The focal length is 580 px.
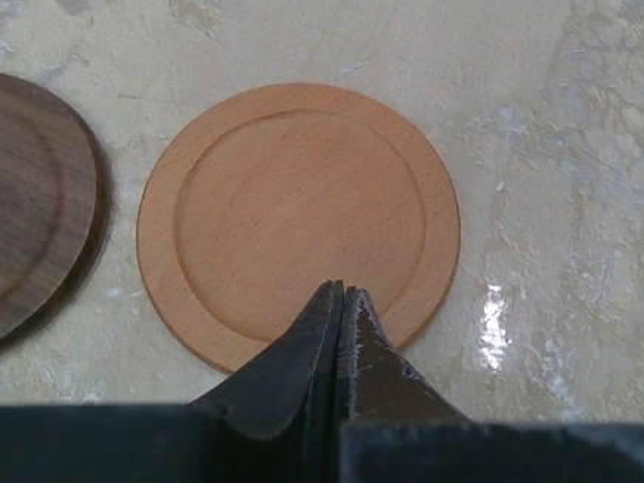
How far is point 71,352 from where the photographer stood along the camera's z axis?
15.9 cm

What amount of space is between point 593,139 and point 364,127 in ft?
0.247

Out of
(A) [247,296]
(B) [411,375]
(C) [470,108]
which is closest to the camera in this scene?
(B) [411,375]

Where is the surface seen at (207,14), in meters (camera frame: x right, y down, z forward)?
(-0.038, -0.077, 0.194)

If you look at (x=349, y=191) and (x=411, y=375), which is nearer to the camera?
(x=411, y=375)

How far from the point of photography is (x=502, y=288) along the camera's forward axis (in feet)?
0.533

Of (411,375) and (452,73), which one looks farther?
(452,73)

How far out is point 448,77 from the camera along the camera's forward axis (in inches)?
7.30

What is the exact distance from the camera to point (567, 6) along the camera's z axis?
0.638 ft

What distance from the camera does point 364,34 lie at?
191 millimetres

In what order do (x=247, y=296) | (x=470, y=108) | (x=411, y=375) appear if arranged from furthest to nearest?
(x=470, y=108), (x=247, y=296), (x=411, y=375)

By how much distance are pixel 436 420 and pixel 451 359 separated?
8.8 cm

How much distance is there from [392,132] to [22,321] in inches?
4.39

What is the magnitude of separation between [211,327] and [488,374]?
75 mm

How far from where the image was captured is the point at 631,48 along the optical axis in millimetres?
189

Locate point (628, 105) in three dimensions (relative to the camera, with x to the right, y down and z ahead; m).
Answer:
(0.103, -0.045, 0.181)

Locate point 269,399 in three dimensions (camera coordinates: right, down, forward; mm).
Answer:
(-7, 22, 83)

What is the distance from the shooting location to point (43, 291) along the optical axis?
0.157 m

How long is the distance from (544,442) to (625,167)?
16.8cm

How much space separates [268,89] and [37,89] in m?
0.068

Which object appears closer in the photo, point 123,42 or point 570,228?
point 570,228

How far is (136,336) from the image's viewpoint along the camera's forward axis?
0.525 ft

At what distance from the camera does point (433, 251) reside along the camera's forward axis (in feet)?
0.528
